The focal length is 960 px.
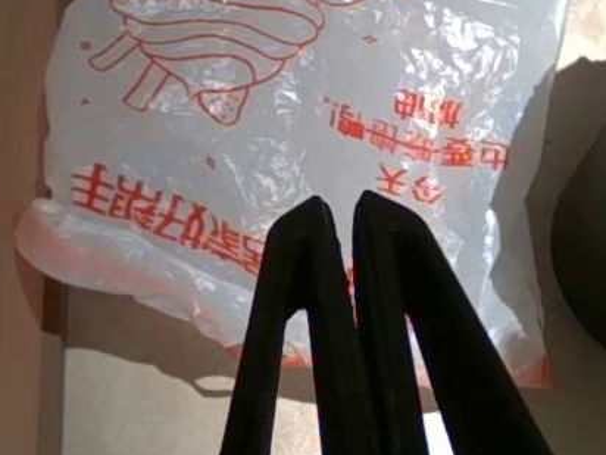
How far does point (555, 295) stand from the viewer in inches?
30.76

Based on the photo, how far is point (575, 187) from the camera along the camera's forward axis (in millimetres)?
748

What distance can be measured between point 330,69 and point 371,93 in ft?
0.117

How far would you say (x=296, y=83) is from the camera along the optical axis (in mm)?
683

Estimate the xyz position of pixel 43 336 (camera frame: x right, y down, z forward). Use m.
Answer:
(-0.190, 0.080, 0.699)

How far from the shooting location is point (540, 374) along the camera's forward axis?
702mm

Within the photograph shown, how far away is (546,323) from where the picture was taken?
770mm

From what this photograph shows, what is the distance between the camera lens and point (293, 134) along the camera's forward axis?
674 millimetres

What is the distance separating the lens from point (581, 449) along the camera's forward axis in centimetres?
73.7

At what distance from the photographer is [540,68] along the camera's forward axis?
76.6cm

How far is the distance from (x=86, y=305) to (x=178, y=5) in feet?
0.820

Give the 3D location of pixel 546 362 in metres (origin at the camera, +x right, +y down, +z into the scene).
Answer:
(0.188, 0.106, 0.757)

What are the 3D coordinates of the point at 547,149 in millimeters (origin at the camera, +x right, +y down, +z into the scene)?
(204, -64, 826)

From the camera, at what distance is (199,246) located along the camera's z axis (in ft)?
1.996
